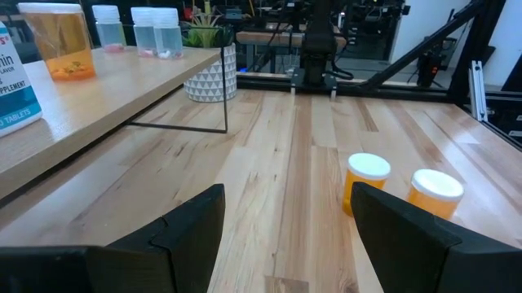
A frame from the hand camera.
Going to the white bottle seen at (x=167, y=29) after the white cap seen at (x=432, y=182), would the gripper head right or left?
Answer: Left
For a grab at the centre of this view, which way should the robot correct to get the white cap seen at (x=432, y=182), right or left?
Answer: Right
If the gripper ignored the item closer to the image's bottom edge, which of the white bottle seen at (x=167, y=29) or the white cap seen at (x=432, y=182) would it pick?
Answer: The white bottle
